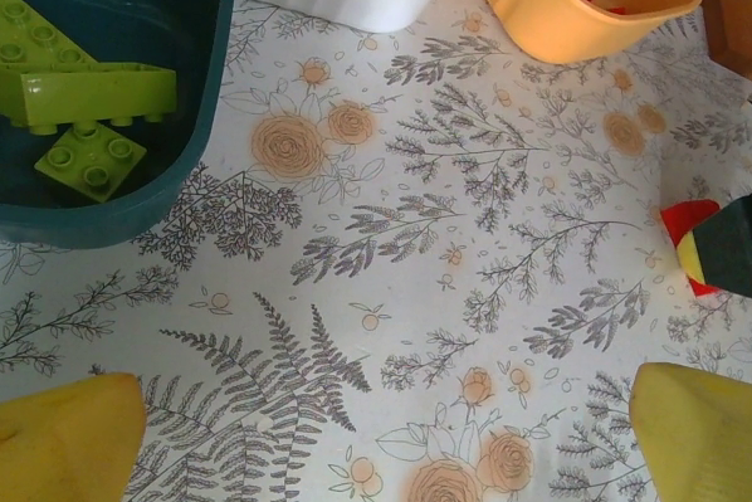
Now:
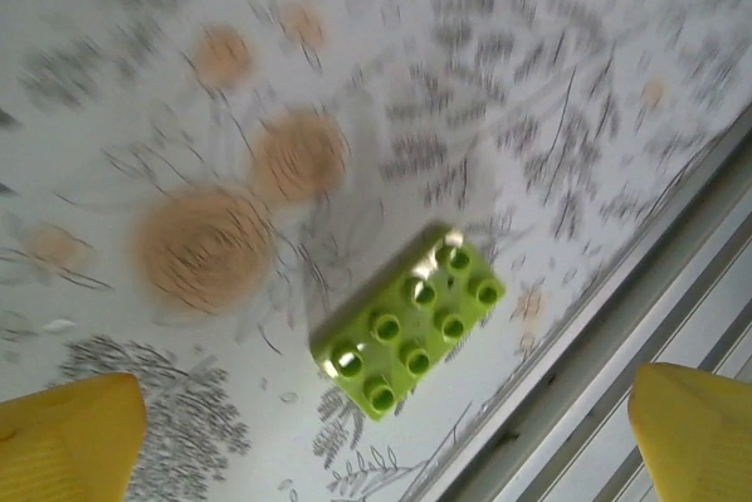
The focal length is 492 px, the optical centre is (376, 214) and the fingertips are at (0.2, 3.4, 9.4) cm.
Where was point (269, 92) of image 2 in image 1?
[498, 414]
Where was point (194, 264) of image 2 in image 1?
out of view
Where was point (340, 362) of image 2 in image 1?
out of view
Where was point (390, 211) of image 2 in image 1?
out of view
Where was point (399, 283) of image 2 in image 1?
out of view
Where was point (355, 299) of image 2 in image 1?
out of view
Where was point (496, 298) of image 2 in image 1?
out of view
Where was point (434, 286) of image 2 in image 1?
out of view
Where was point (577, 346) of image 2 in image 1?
out of view
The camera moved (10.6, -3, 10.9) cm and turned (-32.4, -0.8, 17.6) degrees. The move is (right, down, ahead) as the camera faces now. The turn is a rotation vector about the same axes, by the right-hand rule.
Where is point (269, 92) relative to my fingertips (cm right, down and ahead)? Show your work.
Match in image 1: (498, 414)
Lens distortion: small
Without the rotation = (498, 414) rotated by (32.4, 0.8, -17.6) degrees = (511, 84)
Parallax in x = 511 − 269 = 242 px
Pixels from centre = 511 − 376 = 135 px
Depth = (focal length × move right − pixels from centre × move ahead) ÷ parallax = (492 × 10.6 − 135 × 10.9) ÷ 242 = (5215.2 − 1471.5) ÷ 242 = 3743.7 ÷ 242 = 15.5 cm
Right of the camera = (x − centre x) × depth ÷ focal length = (269 − 376) × 15.5 ÷ 492 = -3.4 cm
Down from the camera = (y − centre y) × depth ÷ focal length = (92 − 214) × 15.5 ÷ 492 = -3.8 cm
From the fingertips = (right, down, depth) − fingertips = (-3.4, -3.8, 15.5) − (0.2, 3.4, 9.4) = (-3.6, -7.2, 6.1) cm
Between the fingers? no
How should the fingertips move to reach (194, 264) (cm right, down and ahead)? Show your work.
Match in image 1: out of view, so can't triangulate
Depth ≈ 15.0 cm
Right of the camera = (x − centre x) × depth ÷ focal length = (194 − 376) × 15.0 ÷ 492 = -5.5 cm
Down from the camera = (y − centre y) × depth ÷ focal length = (264 − 214) × 15.0 ÷ 492 = 1.5 cm
From the fingertips = (right, down, depth) − fingertips = (-5.5, 1.5, 15.0) − (0.2, 3.4, 9.4) = (-5.7, -1.9, 5.6) cm
Between the fingers? no
